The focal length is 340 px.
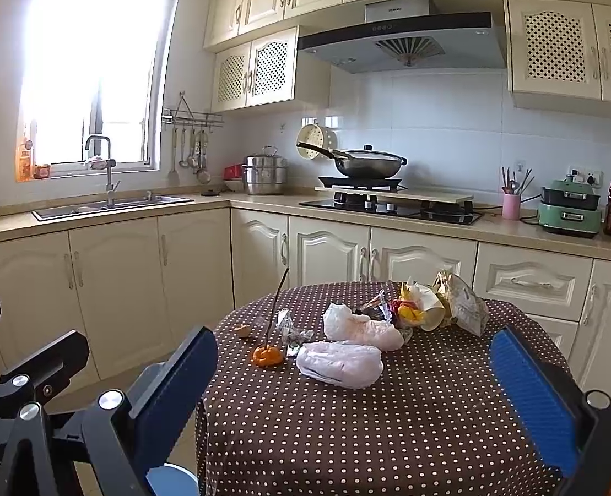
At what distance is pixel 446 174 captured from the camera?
5.060 ft

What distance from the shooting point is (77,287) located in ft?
3.701

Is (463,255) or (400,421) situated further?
(463,255)

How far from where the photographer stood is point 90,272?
1166 millimetres

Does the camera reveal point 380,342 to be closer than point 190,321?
Yes

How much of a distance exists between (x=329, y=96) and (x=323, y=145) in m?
0.310

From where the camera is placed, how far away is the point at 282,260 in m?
1.562

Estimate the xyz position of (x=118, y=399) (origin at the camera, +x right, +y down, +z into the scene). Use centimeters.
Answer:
(-5.0, 4.0, 7.3)

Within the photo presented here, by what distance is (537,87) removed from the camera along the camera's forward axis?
3.137 ft

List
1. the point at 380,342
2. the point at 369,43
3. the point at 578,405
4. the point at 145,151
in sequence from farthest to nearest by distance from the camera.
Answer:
1. the point at 145,151
2. the point at 369,43
3. the point at 380,342
4. the point at 578,405

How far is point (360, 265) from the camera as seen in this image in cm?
130.9

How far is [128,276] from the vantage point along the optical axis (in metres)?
1.318

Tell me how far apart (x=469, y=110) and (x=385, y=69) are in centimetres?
52.2

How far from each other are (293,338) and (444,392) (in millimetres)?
222

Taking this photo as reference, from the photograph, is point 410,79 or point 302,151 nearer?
point 410,79

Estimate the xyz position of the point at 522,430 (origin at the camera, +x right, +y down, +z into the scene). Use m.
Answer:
(0.225, 0.204, 0.273)

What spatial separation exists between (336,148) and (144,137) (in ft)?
4.023

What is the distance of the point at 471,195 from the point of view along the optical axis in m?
1.477

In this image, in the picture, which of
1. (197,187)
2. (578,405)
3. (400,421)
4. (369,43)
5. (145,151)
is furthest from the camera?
(197,187)

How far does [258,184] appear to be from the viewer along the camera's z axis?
1982mm

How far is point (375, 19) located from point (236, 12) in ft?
3.254

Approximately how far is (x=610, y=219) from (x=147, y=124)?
2.509 m

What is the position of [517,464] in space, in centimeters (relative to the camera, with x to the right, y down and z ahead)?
(20.3, 22.6, 24.1)
